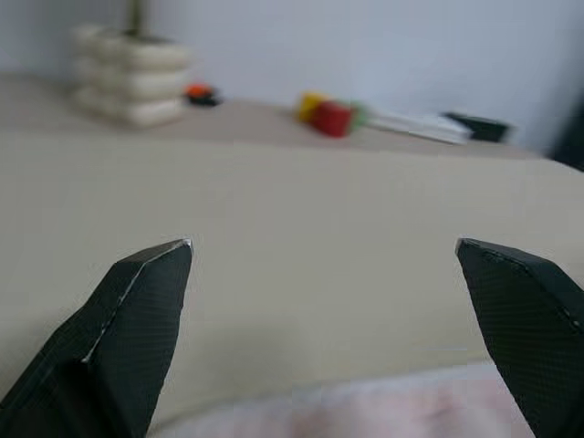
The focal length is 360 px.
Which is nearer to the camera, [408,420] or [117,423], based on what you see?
[117,423]

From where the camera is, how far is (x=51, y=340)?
0.059 meters

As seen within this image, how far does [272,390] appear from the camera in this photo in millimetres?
136

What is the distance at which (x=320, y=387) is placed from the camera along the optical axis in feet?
0.467

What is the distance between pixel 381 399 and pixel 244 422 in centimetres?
5.7

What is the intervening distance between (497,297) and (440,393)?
0.301 ft

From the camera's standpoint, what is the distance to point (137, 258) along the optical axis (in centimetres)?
7.8

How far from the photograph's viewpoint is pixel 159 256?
81 mm

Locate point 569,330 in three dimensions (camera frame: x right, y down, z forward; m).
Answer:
(0.049, 0.019, 0.063)

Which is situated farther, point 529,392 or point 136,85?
point 136,85

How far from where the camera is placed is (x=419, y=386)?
15.3cm

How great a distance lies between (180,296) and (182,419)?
0.182 feet

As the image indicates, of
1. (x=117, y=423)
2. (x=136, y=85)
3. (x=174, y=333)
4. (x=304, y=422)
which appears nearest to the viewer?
(x=117, y=423)

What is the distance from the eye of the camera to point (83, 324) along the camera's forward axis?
0.061m

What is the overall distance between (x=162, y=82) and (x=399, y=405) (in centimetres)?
36.6

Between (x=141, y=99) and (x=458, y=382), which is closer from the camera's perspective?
(x=458, y=382)

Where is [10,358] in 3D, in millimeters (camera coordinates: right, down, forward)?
(-98, 48, 122)

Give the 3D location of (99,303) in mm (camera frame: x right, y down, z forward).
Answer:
(-35, 15, 65)

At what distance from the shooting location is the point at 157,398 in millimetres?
74

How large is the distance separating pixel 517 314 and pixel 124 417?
0.079m

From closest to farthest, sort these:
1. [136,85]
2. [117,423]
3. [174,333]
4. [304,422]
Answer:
1. [117,423]
2. [174,333]
3. [304,422]
4. [136,85]

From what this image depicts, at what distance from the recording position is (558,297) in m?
0.065

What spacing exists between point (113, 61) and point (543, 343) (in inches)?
15.88
